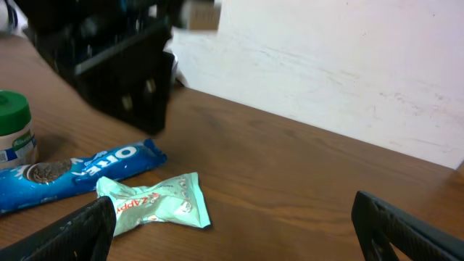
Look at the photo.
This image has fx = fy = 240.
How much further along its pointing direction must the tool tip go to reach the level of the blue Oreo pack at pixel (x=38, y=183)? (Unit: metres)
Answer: 0.125m
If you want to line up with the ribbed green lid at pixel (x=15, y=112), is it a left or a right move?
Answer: left
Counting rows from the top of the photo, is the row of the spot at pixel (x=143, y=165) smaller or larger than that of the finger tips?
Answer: smaller
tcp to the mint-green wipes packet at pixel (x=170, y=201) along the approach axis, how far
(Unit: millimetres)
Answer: 132mm
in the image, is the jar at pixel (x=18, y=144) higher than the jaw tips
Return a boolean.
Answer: true
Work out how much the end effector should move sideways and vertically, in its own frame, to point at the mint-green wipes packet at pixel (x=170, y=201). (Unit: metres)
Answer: left 0.067m and down 0.111m
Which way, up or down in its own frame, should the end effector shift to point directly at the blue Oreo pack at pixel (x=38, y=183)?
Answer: down
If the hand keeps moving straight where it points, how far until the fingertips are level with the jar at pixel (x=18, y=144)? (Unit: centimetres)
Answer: 15.3cm
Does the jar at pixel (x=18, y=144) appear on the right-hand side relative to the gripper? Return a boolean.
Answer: false
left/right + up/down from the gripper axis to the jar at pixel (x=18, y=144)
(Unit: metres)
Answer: left 0.234m and down 0.051m
